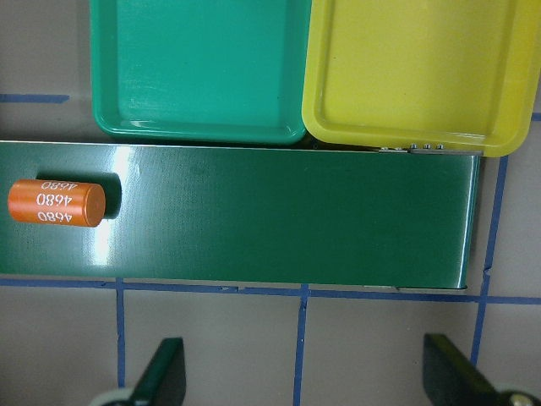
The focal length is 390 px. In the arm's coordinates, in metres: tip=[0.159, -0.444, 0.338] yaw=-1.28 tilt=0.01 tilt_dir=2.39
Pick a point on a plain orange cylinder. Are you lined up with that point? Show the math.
Plain orange cylinder: at (42, 202)
Going straight down, the gripper lands at: (286, 226)
Error right in the image ≈ -0.249 m
Error up in the image ≈ 0.035 m
Image right, in the arm's axes = (cos(yaw), sin(yaw)) = (cos(-1.28), sin(-1.28)) = (0.287, -0.958)
Image up, in the arm's axes = (-sin(yaw), cos(yaw)) = (0.958, 0.287)
Move = error right × image right + error up × image up = -0.249 × (0.287, -0.958) + 0.035 × (0.958, 0.287) = (-0.038, 0.249) m
Goal = tip + move = (0.159, -0.444) + (-0.038, 0.249) = (0.121, -0.195) m
Distance to move = √((-0.038)² + 0.249²) = 0.252 m
Lined up (within 0.02 m)? 0.252 ≥ 0.02, so no
